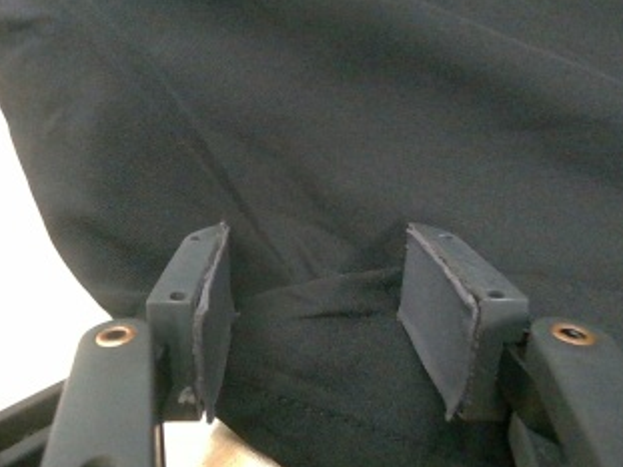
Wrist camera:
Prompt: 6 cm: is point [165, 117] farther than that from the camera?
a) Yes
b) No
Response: a) Yes

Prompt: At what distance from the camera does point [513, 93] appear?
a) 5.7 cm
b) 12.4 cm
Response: b) 12.4 cm

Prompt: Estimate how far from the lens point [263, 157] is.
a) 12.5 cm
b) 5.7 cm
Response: a) 12.5 cm

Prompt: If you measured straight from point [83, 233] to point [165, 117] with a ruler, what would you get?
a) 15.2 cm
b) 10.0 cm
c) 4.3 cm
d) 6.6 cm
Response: c) 4.3 cm

